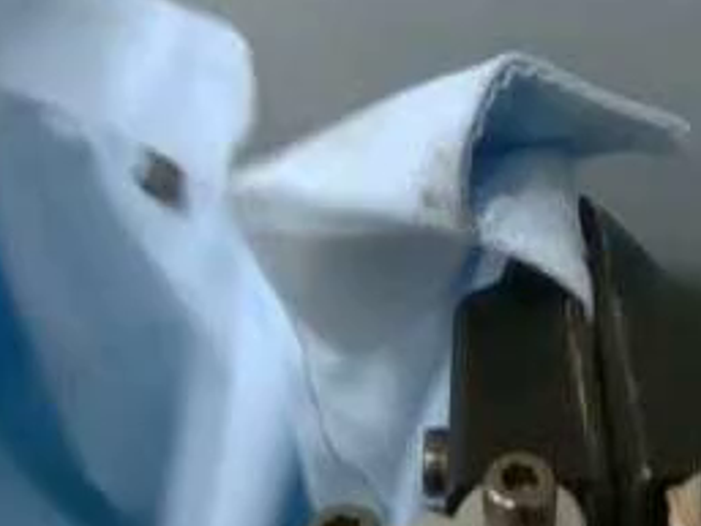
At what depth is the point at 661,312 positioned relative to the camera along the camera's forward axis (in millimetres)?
115

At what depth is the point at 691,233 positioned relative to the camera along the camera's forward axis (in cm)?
51.0

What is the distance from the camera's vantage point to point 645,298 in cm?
11.7

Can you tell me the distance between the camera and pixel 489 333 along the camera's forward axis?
119mm

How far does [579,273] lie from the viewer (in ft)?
0.400
